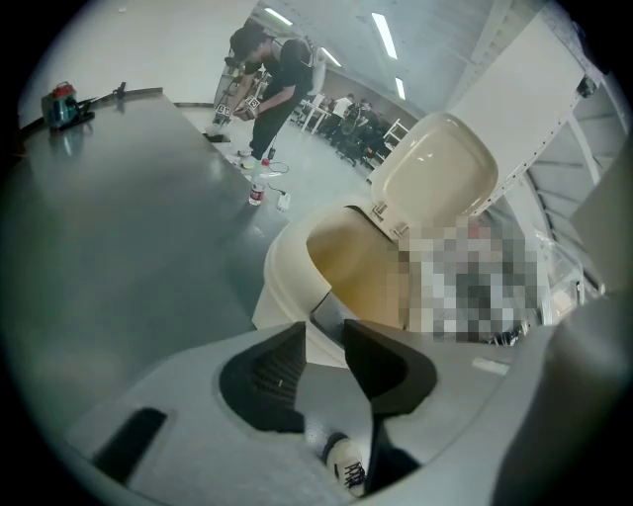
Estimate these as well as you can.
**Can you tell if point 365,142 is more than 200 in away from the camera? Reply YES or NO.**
NO.

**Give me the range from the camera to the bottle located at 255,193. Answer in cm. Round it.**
61 cm.

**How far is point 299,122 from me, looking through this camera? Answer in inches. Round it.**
139 in.

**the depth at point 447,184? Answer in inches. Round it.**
9 in.

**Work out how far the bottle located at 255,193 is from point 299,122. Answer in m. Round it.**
4.57 m.

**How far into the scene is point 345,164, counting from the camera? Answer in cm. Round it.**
314 cm.

